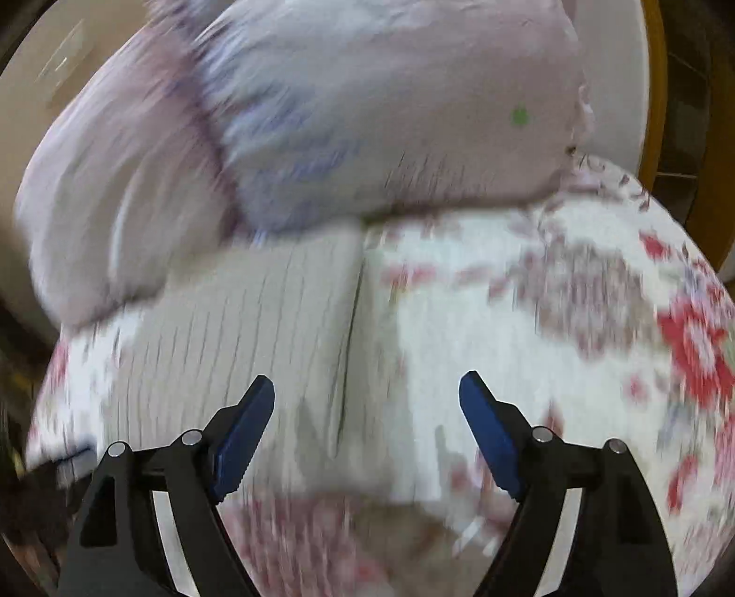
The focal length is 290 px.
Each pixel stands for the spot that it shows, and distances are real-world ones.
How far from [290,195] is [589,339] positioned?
287 mm

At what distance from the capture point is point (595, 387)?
129 mm

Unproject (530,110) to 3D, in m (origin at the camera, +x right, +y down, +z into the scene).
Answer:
(0.146, -0.169, 0.188)

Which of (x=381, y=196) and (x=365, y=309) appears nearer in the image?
(x=365, y=309)

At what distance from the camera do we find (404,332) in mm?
187

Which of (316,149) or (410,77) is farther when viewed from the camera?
(316,149)

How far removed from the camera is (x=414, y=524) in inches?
4.41

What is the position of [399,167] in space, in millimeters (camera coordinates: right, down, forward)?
(29, -119, 244)

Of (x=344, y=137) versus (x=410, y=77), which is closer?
(x=410, y=77)

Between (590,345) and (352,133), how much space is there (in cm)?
24.6

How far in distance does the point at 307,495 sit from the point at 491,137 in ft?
0.995

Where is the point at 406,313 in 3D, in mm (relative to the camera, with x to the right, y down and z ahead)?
(26, 10, 196)

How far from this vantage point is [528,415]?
0.133m

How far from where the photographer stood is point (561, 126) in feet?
0.647

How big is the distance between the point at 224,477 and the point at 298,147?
25.7 cm

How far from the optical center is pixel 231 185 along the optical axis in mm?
265

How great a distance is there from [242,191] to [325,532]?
307 mm

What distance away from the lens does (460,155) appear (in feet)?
0.754

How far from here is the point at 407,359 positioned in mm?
174

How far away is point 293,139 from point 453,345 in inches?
8.63

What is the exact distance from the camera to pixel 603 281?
17.4 cm
